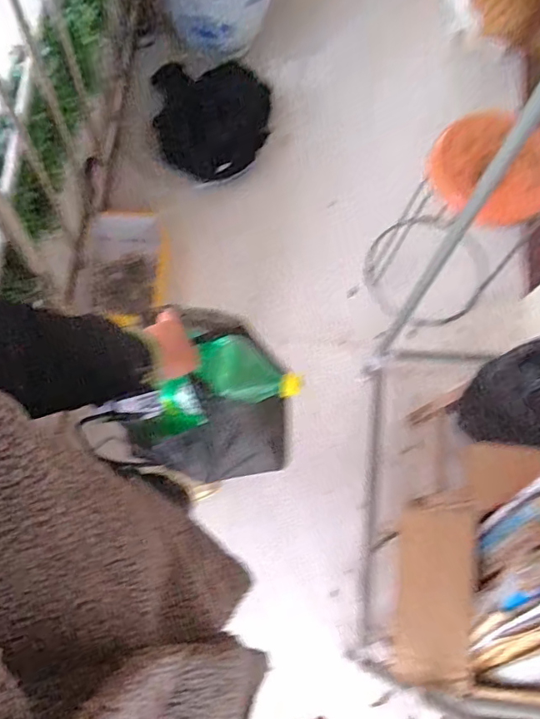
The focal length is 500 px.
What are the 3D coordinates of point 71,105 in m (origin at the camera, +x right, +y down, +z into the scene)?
(-0.450, -0.548, 1.217)

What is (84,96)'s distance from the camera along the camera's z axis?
1255mm

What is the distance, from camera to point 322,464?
4.588 feet

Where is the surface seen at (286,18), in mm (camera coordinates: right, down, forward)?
(37, -1068, 1885)

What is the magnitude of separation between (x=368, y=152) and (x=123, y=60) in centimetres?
77.5

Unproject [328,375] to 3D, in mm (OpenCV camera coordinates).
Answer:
(159, 62, 1443)

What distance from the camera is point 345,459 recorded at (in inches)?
54.58

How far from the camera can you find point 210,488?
124.8cm

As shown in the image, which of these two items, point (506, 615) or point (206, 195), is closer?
point (506, 615)

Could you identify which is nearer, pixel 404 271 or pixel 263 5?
pixel 404 271

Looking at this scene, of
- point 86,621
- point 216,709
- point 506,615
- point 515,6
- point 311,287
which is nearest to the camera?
point 86,621

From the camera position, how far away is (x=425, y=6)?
1912mm

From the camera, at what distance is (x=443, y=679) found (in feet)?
2.348

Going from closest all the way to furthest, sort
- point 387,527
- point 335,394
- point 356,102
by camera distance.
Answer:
point 387,527 < point 335,394 < point 356,102

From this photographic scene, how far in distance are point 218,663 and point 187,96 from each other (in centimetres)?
173.3

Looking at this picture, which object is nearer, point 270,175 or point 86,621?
point 86,621

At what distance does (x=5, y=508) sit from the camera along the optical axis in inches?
7.16

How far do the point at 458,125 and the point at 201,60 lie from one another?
0.871m

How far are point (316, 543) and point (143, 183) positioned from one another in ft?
3.930

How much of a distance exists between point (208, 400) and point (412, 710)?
987mm

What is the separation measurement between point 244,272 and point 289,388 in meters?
1.021

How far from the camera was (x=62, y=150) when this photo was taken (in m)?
1.150

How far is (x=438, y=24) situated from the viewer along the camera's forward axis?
6.441ft
